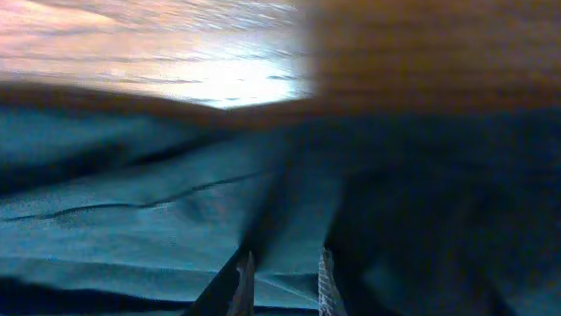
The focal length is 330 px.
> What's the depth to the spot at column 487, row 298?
96 millimeters.
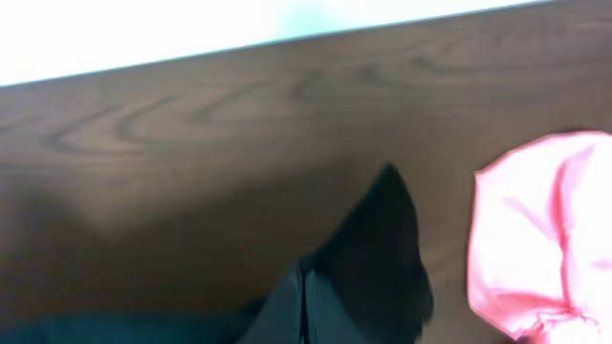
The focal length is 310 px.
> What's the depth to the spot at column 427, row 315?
315 millimeters.
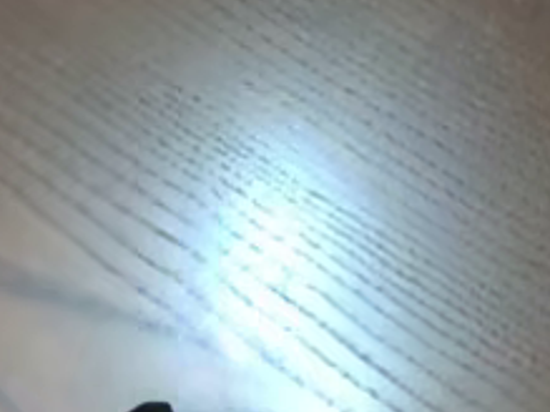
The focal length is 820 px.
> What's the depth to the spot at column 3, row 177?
287 millimeters.
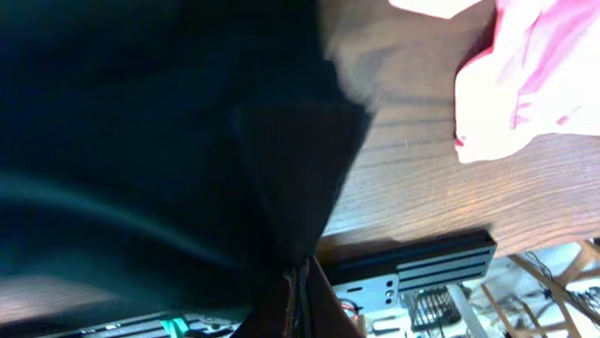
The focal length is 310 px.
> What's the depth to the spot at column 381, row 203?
267 millimeters.
